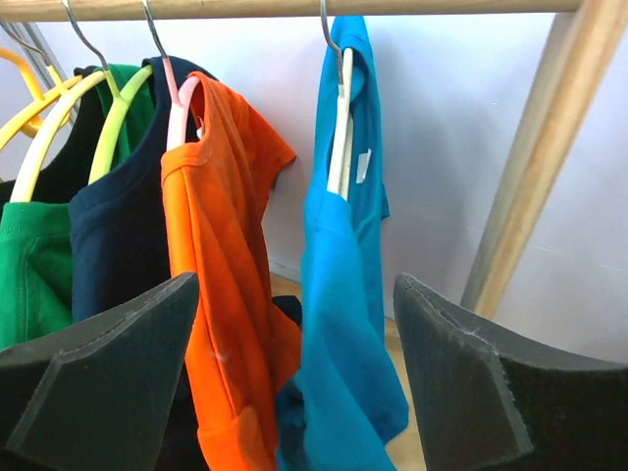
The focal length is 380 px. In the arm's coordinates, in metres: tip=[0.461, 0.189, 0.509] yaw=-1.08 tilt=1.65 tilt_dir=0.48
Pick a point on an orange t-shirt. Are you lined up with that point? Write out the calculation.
Orange t-shirt: at (220, 275)
Spot straight below the gripper: (304, 332)
Error right in the image ≈ -0.051 m
Error up in the image ≈ 0.047 m
Image right, in the arm's axes = (cos(yaw), sin(yaw)) = (cos(-1.08), sin(-1.08)) = (0.471, -0.882)
Image up, in the arm's axes = (-sin(yaw), cos(yaw)) = (0.882, 0.471)
Move = error right × image right + error up × image up = -0.051 × (0.471, -0.882) + 0.047 × (0.882, 0.471) = (0.017, 0.067) m
Goal = tip + move = (0.461, 0.189) + (0.017, 0.067) = (0.478, 0.256) m
Distance to move = √(0.017² + 0.067²) = 0.069 m
Lined up (within 0.02 m)? 0.069 ≥ 0.02, so no
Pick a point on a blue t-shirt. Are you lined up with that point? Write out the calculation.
Blue t-shirt: at (343, 295)
Spot straight below the gripper: (304, 332)
Error right in the image ≈ 0.018 m
Error up in the image ≈ 0.017 m
Image right, in the arm's axes = (cos(yaw), sin(yaw)) = (cos(-1.08), sin(-1.08)) = (0.471, -0.882)
Image up, in the arm's axes = (-sin(yaw), cos(yaw)) = (0.882, 0.471)
Move = error right × image right + error up × image up = 0.018 × (0.471, -0.882) + 0.017 × (0.882, 0.471) = (0.023, -0.008) m
Goal = tip + move = (0.461, 0.189) + (0.023, -0.008) = (0.484, 0.181) m
Distance to move = √(0.023² + (-0.008)²) = 0.024 m
Lined up (within 0.02 m)? 0.024 ≥ 0.02, so no
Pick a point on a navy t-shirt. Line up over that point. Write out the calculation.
Navy t-shirt: at (113, 245)
Spot straight below the gripper: (304, 332)
Error right in the image ≈ -0.113 m
Error up in the image ≈ 0.062 m
Image right, in the arm's axes = (cos(yaw), sin(yaw)) = (cos(-1.08), sin(-1.08)) = (0.471, -0.882)
Image up, in the arm's axes = (-sin(yaw), cos(yaw)) = (0.882, 0.471)
Move = error right × image right + error up × image up = -0.113 × (0.471, -0.882) + 0.062 × (0.882, 0.471) = (0.001, 0.129) m
Goal = tip + move = (0.461, 0.189) + (0.001, 0.129) = (0.462, 0.318) m
Distance to move = √(0.001² + 0.129²) = 0.129 m
Lined up already (within 0.02 m)? 0.129 ≥ 0.02, so no
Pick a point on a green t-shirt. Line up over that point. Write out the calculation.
Green t-shirt: at (29, 255)
Spot straight below the gripper: (304, 332)
Error right in the image ≈ -0.164 m
Error up in the image ≈ 0.058 m
Image right, in the arm's axes = (cos(yaw), sin(yaw)) = (cos(-1.08), sin(-1.08)) = (0.471, -0.882)
Image up, in the arm's axes = (-sin(yaw), cos(yaw)) = (0.882, 0.471)
Move = error right × image right + error up × image up = -0.164 × (0.471, -0.882) + 0.058 × (0.882, 0.471) = (-0.026, 0.172) m
Goal = tip + move = (0.461, 0.189) + (-0.026, 0.172) = (0.435, 0.361) m
Distance to move = √((-0.026)² + 0.172²) = 0.174 m
Lined up already (within 0.02 m)? 0.174 ≥ 0.02, so no
